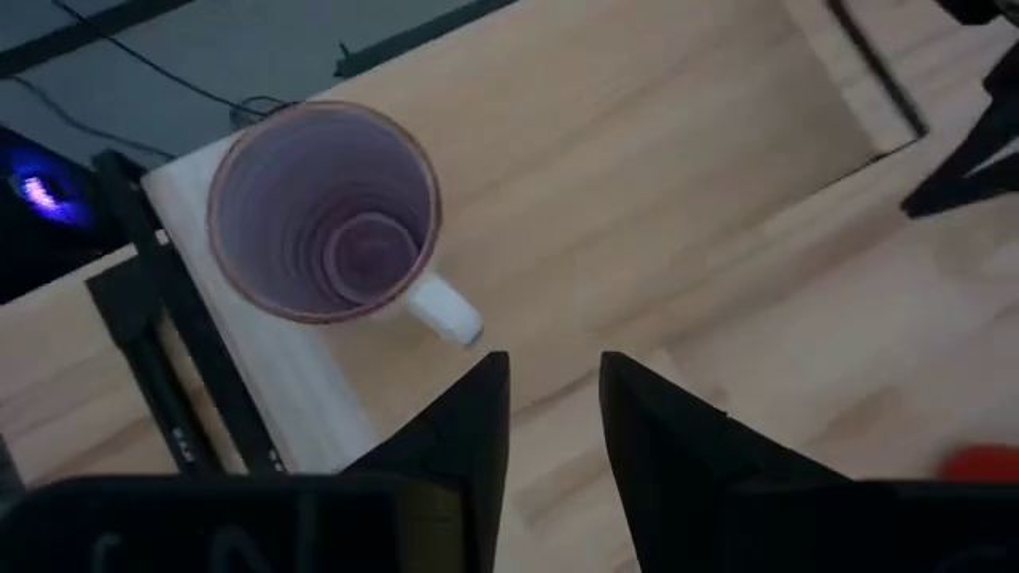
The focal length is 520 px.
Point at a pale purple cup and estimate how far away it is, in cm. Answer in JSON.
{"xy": [328, 210], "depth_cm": 24.8}
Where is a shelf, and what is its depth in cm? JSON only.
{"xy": [637, 175], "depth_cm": 30.8}
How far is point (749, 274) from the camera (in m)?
0.455
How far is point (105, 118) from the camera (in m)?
1.264
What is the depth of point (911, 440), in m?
0.442
